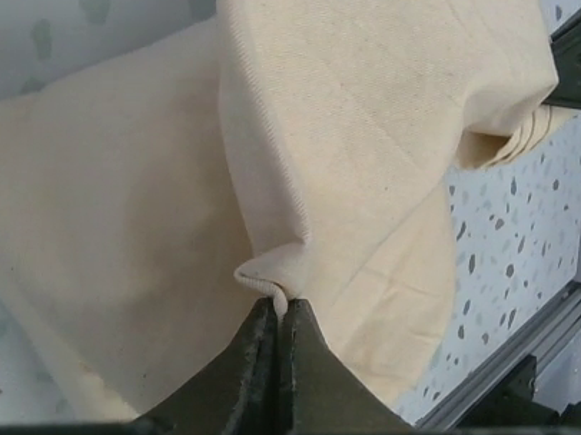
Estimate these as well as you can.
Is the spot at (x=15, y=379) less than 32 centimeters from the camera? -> Yes
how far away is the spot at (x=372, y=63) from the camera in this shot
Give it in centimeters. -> 15.7 centimeters
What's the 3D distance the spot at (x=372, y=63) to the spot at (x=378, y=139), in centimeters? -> 2.2 centimeters
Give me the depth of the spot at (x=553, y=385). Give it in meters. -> 0.792 meters
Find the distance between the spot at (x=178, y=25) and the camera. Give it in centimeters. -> 27.0 centimeters
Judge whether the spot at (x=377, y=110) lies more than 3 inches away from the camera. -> Yes
